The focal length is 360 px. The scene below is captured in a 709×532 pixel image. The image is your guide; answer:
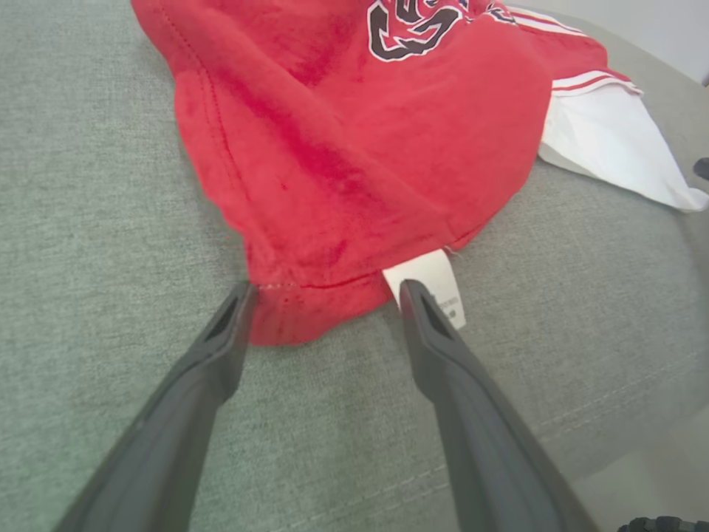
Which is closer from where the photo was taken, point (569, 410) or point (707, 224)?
point (569, 410)

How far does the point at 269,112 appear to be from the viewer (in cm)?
15.0

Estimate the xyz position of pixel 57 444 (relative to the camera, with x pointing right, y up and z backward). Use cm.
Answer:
(-7.7, -4.6, -8.2)

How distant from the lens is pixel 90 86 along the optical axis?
15.0 centimetres

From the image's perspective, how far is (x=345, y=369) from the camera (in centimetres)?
11.9

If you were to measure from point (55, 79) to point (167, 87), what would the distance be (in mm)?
48

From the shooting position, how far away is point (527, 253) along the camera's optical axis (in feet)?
0.56

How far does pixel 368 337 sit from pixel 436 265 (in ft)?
0.13

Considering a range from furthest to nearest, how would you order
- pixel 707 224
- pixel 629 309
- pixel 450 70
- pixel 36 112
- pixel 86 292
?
pixel 707 224 > pixel 450 70 > pixel 629 309 > pixel 36 112 > pixel 86 292

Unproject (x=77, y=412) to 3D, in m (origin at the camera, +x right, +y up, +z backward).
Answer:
(-0.075, -0.039, -0.087)

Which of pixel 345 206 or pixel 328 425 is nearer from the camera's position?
pixel 328 425

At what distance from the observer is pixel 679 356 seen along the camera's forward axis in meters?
0.18

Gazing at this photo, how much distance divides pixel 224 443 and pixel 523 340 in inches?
4.73

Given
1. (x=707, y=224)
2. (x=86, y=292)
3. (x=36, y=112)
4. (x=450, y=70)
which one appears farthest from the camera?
(x=707, y=224)

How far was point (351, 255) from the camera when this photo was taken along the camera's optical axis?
13.4 cm

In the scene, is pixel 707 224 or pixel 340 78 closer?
pixel 340 78

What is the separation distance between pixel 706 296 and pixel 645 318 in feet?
0.19

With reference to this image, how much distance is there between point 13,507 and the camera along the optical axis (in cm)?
7.2

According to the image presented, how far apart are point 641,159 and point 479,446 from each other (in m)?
0.26

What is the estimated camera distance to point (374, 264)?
0.14 meters

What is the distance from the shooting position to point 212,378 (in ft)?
0.25

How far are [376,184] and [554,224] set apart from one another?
100 mm

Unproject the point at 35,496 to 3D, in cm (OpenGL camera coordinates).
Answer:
(-7.7, -5.6, -7.4)
